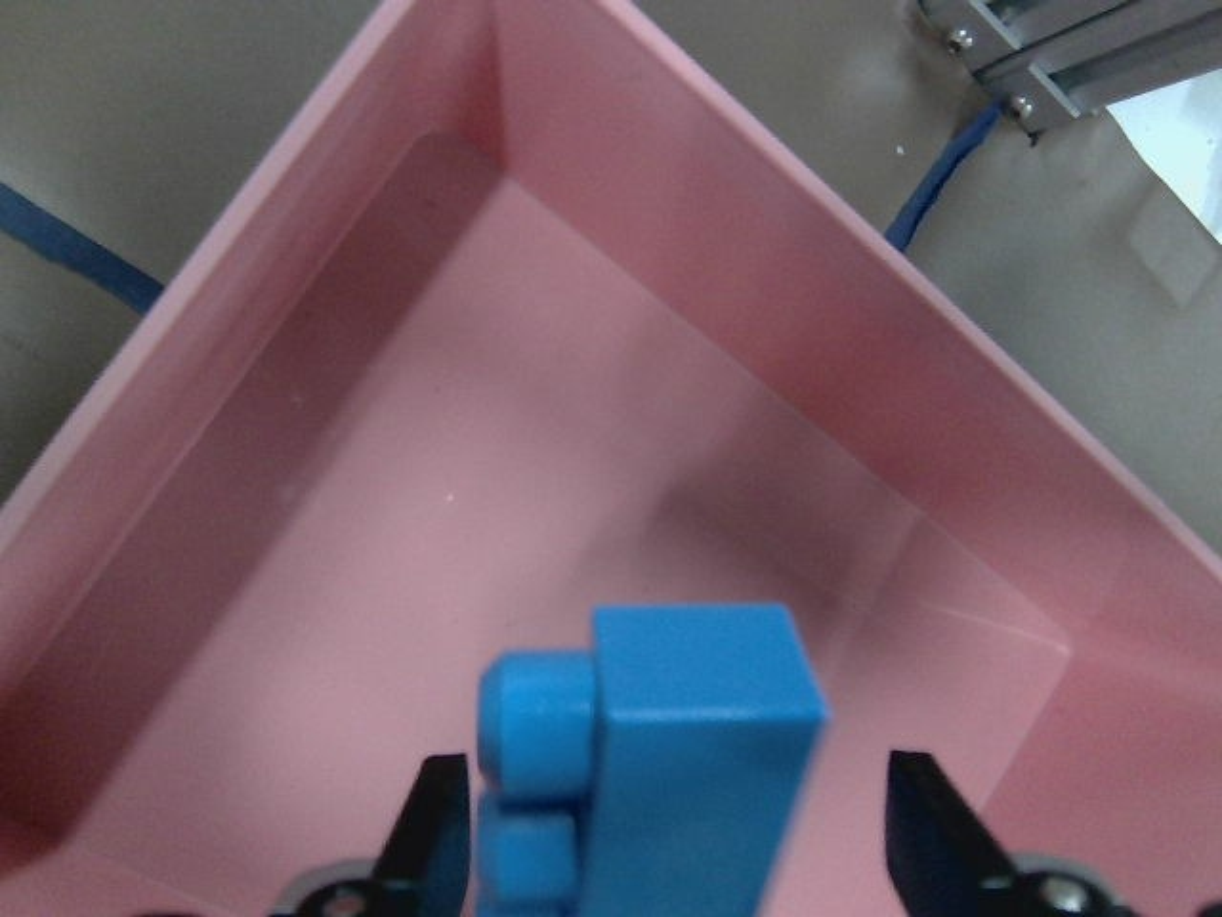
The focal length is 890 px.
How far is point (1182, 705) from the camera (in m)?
0.297
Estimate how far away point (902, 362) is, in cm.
22.0
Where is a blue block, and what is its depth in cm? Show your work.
Position in the image: (680, 726)
Endpoints: (482, 761), (806, 761)
Apparent size = 806 - 482 = 324 px
True size ~ 5.8 cm
Depth = focal length * true size / apparent size = 890 * 5.8 / 324 = 15.9 cm
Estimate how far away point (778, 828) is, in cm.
16.1
